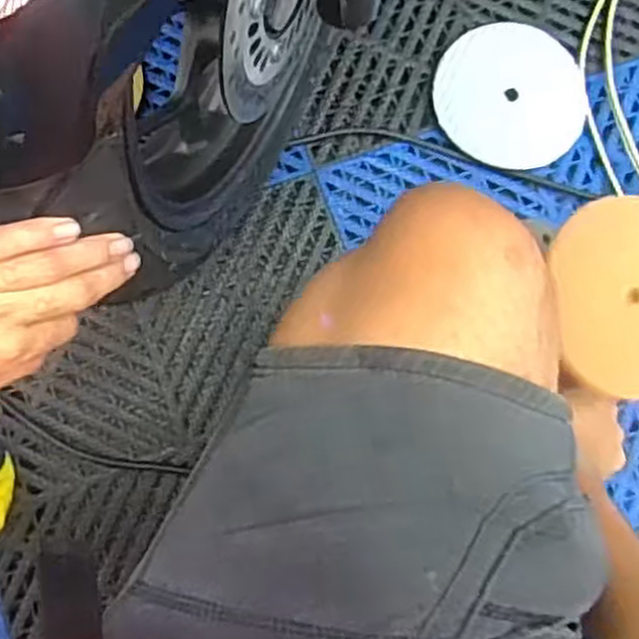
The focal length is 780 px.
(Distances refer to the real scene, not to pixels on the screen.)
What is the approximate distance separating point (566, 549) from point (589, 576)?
34 millimetres

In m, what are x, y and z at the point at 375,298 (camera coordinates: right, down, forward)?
(0.027, -0.014, 0.437)

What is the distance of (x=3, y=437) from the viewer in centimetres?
68.9

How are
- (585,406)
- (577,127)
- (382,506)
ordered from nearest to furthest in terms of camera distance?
1. (382,506)
2. (585,406)
3. (577,127)

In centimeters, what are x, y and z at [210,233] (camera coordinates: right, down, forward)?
(-8.4, -6.6, 57.5)

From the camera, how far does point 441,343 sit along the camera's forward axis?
419 mm

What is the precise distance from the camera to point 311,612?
39.7 centimetres

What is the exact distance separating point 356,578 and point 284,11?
35.1 centimetres

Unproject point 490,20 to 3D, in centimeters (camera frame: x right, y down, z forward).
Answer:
(16.6, -30.1, 78.3)

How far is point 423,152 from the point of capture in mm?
771

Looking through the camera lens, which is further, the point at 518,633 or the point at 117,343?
the point at 117,343

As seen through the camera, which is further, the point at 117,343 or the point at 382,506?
the point at 117,343

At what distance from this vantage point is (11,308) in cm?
35.7

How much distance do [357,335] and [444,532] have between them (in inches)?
4.05

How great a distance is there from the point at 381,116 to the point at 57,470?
0.458 m

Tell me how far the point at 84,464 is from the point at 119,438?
0.040 meters

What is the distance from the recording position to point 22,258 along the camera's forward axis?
0.350 metres

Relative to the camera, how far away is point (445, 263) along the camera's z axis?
434 millimetres

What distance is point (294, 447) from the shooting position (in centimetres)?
42.0

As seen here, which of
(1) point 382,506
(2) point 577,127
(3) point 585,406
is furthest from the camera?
(2) point 577,127

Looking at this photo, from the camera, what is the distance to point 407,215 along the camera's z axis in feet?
1.516

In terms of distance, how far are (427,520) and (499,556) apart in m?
0.040

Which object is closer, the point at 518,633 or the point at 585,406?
the point at 518,633
